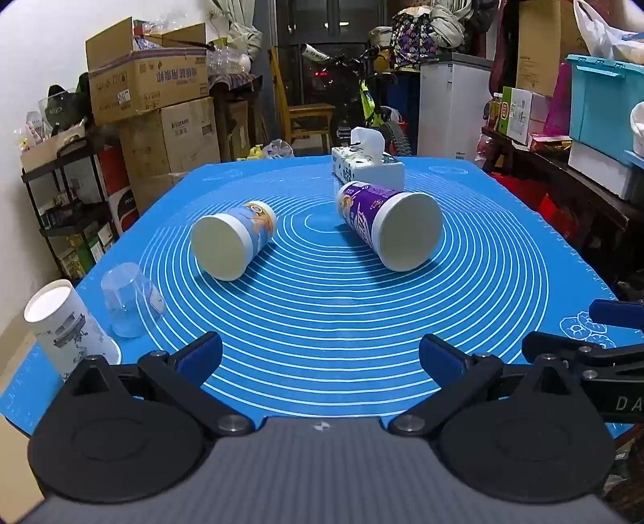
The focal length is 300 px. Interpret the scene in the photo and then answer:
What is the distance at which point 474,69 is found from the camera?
44.35 inches

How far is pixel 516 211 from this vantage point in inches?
16.46

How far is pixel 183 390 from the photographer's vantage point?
0.069 metres

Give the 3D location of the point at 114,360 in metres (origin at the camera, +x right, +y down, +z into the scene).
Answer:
(-0.173, 0.081, 0.196)

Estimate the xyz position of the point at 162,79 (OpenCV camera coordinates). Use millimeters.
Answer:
(-560, -643, 796)

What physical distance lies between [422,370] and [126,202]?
49.84 inches

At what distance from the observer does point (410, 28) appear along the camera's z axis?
5.147 ft

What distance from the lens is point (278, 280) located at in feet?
0.967

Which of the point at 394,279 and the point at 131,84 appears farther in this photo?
the point at 131,84

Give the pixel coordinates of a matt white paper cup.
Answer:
[67, 327]

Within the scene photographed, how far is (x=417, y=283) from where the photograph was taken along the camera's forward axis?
282mm

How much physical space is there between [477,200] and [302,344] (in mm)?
390

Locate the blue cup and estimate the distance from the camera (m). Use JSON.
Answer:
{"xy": [238, 239], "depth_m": 0.267}

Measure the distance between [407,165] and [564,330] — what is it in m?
0.484

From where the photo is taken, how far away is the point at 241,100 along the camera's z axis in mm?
1544

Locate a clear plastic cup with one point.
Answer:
[131, 300]

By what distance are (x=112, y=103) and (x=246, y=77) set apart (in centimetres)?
89.0

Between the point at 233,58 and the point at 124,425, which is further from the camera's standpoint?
the point at 233,58

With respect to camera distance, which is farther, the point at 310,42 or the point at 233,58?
the point at 310,42

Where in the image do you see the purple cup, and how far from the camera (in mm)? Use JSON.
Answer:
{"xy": [382, 219], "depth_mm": 262}

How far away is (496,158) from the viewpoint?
3.671ft

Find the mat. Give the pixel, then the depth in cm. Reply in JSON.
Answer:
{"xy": [322, 322], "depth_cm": 24.6}
